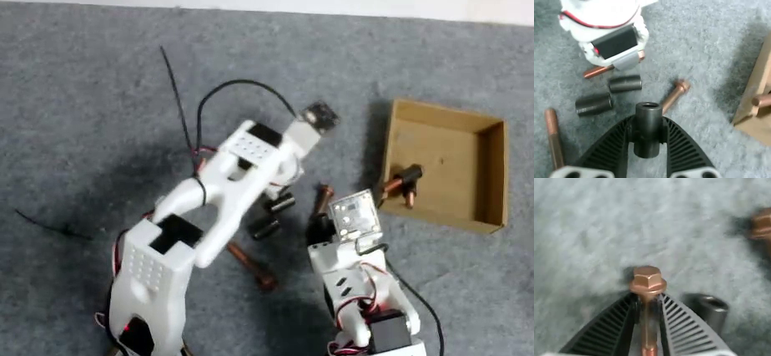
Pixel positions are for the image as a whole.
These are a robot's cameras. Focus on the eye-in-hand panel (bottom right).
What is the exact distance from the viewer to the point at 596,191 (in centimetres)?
10.5

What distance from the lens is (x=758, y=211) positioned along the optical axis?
0.10 m

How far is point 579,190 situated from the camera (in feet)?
0.35

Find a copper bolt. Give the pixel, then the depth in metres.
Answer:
[648, 279], 0.105 metres

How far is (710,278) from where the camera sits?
114mm

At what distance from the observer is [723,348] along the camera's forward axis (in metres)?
0.08

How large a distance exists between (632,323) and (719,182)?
3.28 inches

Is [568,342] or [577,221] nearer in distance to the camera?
[568,342]

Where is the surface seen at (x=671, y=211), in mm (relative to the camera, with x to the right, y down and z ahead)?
(9, -28, 105)

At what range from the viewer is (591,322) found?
0.321 ft

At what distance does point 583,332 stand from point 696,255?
6.7cm

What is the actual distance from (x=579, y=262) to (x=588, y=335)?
44 millimetres

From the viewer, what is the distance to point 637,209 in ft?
0.35

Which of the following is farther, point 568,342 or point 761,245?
point 761,245

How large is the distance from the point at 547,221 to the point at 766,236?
0.360ft

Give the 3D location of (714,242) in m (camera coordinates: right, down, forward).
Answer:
(0.032, -0.013, 0.108)

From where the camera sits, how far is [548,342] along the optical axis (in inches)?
5.30

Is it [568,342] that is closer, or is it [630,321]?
[568,342]
